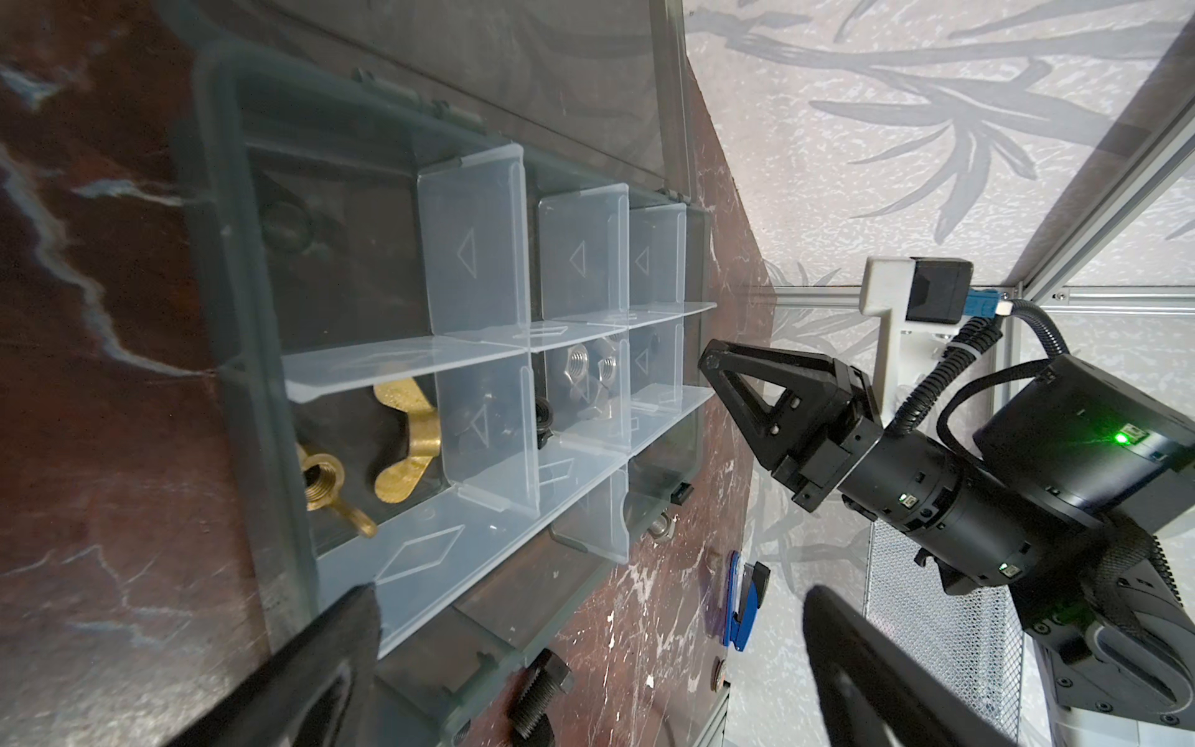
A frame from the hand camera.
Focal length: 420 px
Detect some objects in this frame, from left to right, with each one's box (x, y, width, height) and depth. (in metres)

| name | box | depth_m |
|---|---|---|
| clear plastic organizer box | [175, 43, 538, 612] | 0.148 |
| brass wing nut | [296, 445, 82, 93] | 0.137 |
| brass wing nut | [373, 378, 68, 126] | 0.162 |
| black bolt | [509, 649, 65, 91] | 0.259 |
| silver metal nut | [564, 344, 25, 43] | 0.232 |
| blue tool | [722, 551, 49, 100] | 0.711 |

